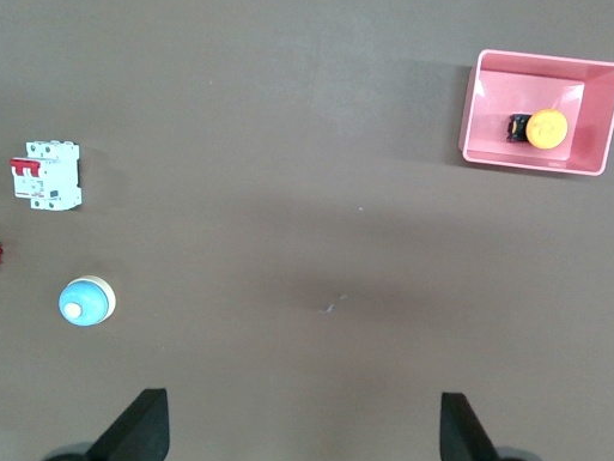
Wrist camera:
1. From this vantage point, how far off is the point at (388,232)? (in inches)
22.1 in
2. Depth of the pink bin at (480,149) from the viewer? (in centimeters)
52.6 cm
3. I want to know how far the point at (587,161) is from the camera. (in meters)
0.478 m
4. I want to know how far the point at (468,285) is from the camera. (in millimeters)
564 mm
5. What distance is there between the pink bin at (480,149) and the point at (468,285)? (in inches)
6.6 in
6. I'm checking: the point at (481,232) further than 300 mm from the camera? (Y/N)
Y
